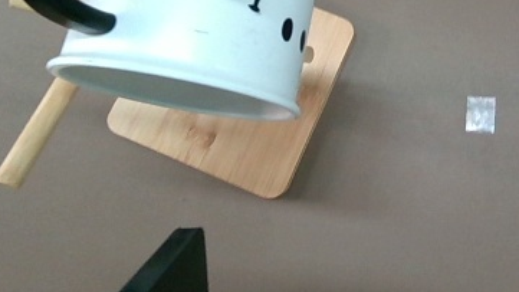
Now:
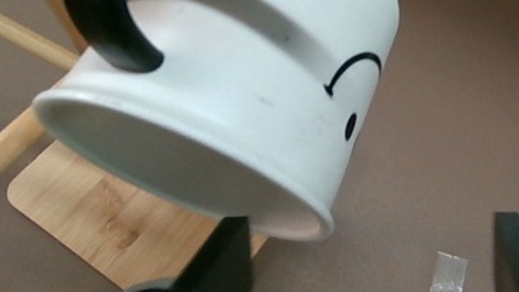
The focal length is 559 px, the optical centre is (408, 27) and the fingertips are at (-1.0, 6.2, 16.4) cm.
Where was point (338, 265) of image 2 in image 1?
[383, 124]
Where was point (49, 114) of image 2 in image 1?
[66, 74]
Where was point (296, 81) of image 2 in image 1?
[223, 8]
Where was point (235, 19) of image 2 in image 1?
out of view
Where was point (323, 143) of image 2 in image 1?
[261, 49]
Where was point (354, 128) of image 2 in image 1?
[293, 29]
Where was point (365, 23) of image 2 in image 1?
out of view
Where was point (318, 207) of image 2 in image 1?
[273, 99]
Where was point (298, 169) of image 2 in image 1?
[242, 74]
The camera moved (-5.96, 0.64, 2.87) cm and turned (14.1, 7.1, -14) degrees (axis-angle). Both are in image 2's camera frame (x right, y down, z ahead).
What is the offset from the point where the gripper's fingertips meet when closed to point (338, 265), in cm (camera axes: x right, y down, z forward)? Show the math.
In image 1: (383, 124)
Lens distortion: small
Corrected for the turn = (383, 124) rotated by (-14.1, -7.1, 14) degrees = (266, 258)
Shift in x = 266 - 338 = -72 px
Pixels from centre = 266 - 408 = -142 px
Depth = (focal length × move right - pixels from centre × move ahead) / shift = (559 × (-5.96) - (-142) × 2.87) / (-72) = (-3331.64 - (-407.54)) / (-72) = -2924.1 / (-72) = 40.6 cm
Right of the camera = (x - centre x) × depth / focal length = (338 - 408) × 40.6 / 559 = -5.1 cm
Down from the camera = (y - centre y) × depth / focal length = (265 - 27) × 40.6 / 559 = 17.3 cm
From the fingertips = (right, down, depth) - fingertips = (-5.1, 17.3, 40.6) - (-1.0, 6.2, 16.4) = (-4.1, 11.1, 24.2) cm
Is that point where the fingertips would close? no
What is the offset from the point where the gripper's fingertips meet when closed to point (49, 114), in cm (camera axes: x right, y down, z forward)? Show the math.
In image 1: (66, 74)
Lens distortion: small
Corrected for the turn = (66, 74) rotated by (-14.1, -7.1, 14) degrees = (-71, 121)
Shift in x = -71 - 49 = -120 px
Pixels from centre = -71 - 408 = -479 px
Depth = (focal length × move right - pixels from centre × move ahead) / shift = (559 × (-5.96) - (-479) × 2.87) / (-120) = (-3331.64 - (-1374.73)) / (-120) = -1956.91 / (-120) = 16.3 cm
Right of the camera = (x - centre x) × depth / focal length = (49 - 408) × 16.3 / 559 = -10.5 cm
Down from the camera = (y - centre y) × depth / focal length = (114 - 27) × 16.3 / 559 = 2.5 cm
From the fingertips = (right, down, depth) - fingertips = (-10.5, 2.5, 16.3) - (-1.0, 6.2, 16.4) = (-9.5, -3.7, -0.1) cm
Is that point where the fingertips would close? no
